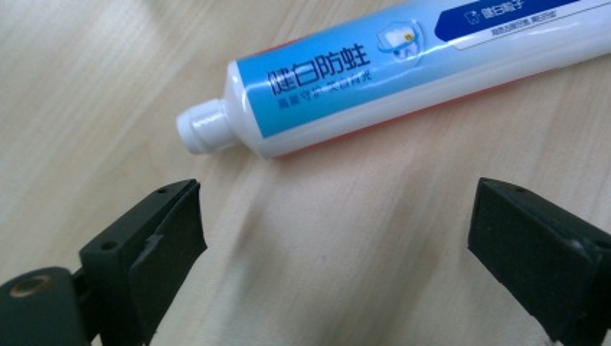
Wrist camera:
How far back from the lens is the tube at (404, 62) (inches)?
3.9 in from the camera.
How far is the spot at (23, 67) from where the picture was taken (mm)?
Maybe 158 mm.
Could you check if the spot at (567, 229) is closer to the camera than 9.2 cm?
yes
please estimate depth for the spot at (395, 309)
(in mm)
Estimated at 111 mm.
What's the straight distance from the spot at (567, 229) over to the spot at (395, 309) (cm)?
~6.4 cm
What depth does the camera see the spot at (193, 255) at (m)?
The depth is 0.088 m.
